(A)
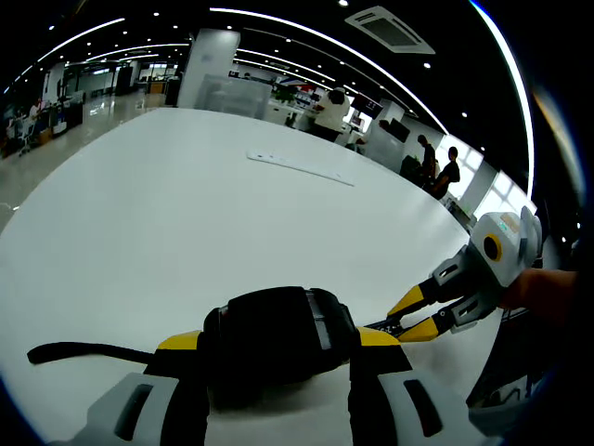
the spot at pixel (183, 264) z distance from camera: 17 cm
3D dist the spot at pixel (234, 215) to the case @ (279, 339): 20 cm
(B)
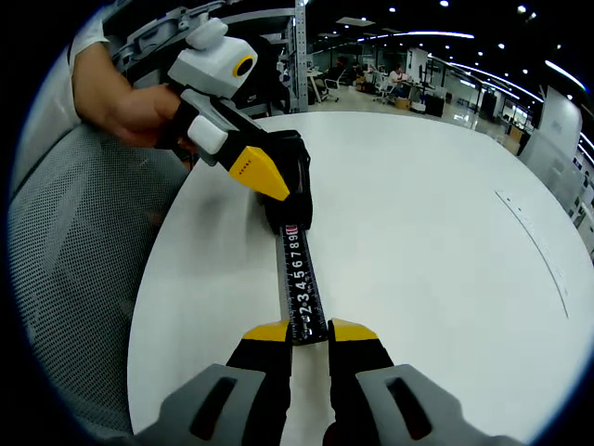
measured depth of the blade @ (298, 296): 13 cm
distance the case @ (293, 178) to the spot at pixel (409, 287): 14 cm
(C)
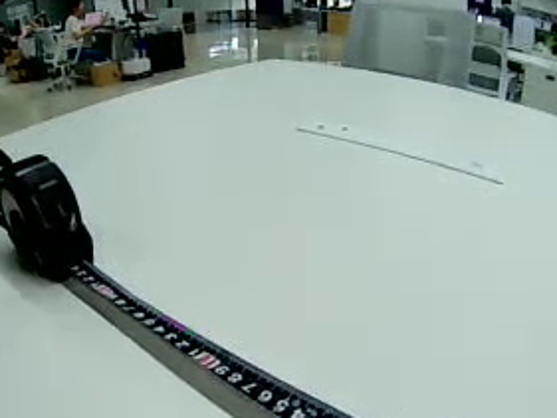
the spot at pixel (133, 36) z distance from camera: 451 cm
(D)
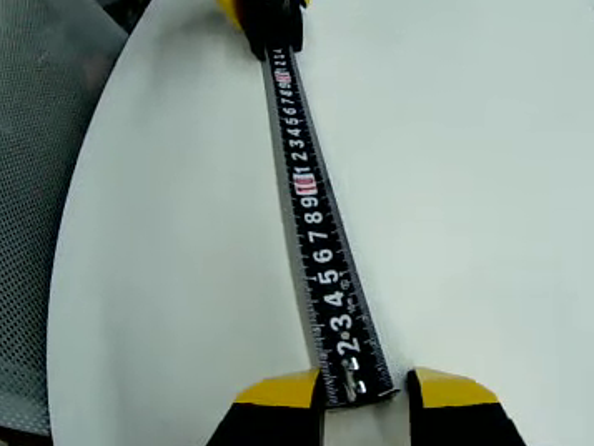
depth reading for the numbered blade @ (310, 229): 15 cm
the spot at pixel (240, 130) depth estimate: 22 cm
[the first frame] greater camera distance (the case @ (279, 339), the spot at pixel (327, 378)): The spot at pixel (327, 378)
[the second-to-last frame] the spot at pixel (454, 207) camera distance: 42 cm
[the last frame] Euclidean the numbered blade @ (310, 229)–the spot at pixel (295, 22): 17 cm
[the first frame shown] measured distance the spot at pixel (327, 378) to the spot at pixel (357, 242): 22 cm
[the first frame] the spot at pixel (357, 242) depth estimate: 30 cm
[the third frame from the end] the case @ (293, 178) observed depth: 16 cm
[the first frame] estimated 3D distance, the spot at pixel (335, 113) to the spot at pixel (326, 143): 208 cm
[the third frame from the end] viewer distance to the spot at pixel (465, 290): 14 cm
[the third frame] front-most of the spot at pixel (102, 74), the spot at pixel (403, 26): The spot at pixel (403, 26)
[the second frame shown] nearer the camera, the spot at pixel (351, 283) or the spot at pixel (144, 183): The spot at pixel (351, 283)
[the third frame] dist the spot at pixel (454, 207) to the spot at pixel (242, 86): 60 cm
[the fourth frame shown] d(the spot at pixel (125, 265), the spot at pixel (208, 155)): 8 cm
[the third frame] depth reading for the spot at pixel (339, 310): 28 cm
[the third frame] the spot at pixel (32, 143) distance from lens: 58 cm
